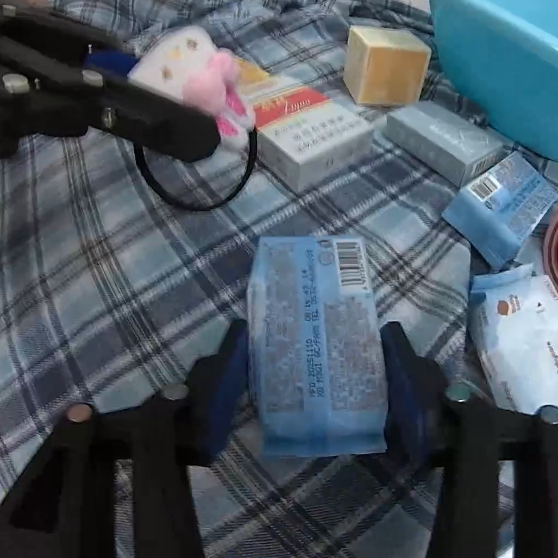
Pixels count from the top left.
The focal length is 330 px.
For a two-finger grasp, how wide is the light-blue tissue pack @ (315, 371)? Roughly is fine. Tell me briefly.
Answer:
Around 2 in, I'd say.
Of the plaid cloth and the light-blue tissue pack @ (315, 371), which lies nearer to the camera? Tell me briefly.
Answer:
The light-blue tissue pack.
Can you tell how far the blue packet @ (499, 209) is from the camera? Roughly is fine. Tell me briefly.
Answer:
Somewhere near 6 in.
